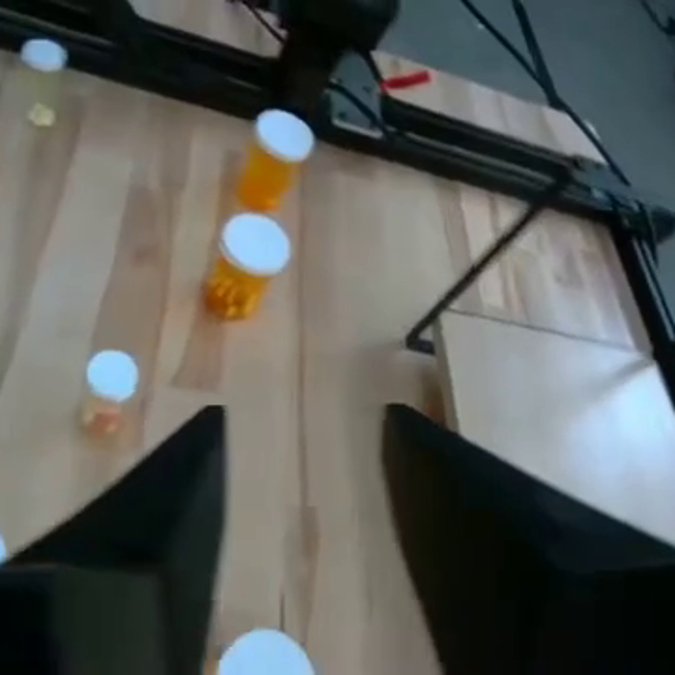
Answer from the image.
Relative to the jaws, the side-to-side position of the small bottle at <111, 374> is 88 millimeters left.
For pointing at the round white bottle cap at <284, 132>, the required shift in the wrist image is up.
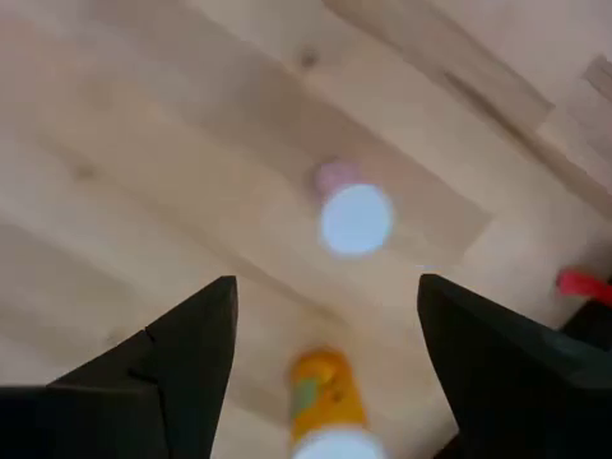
Relative to the jaws, the side-to-side position of the large white cap at <344, 441> is 8 millimeters right.
For pointing at the large white cap at <344, 441>, the required shift in the wrist image is down.
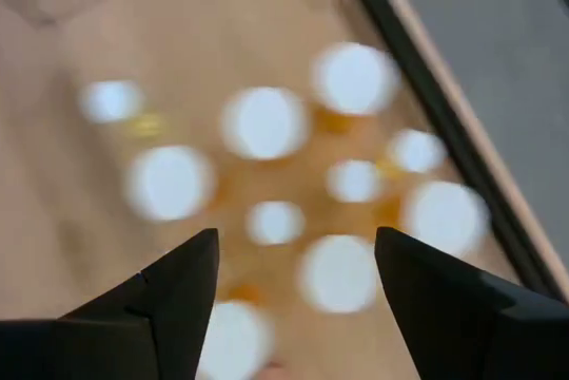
Relative to the jaws, the side-to-side position of the large white cap at <265, 122> is 17 millimeters left.
For pointing at the large white cap at <265, 122>, the required shift in the wrist image is up.
